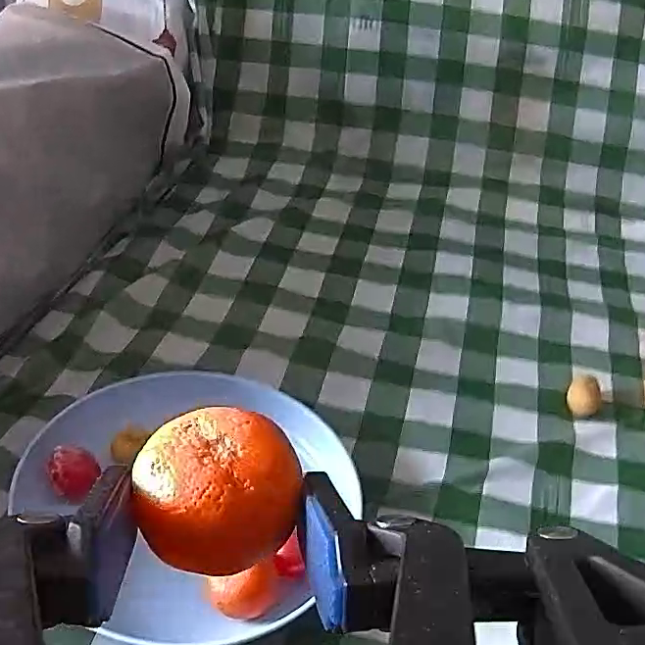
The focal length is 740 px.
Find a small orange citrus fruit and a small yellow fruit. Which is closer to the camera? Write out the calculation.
Small orange citrus fruit: at (245, 594), depth: about 34.1 cm
Small yellow fruit: at (582, 395), depth: about 46.1 cm
Comparison: 34.1 < 46.1
Answer: small orange citrus fruit
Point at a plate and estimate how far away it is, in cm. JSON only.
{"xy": [164, 612], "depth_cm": 35.5}
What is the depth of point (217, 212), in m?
0.68
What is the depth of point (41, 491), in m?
0.41
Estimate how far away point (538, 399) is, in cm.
48.3
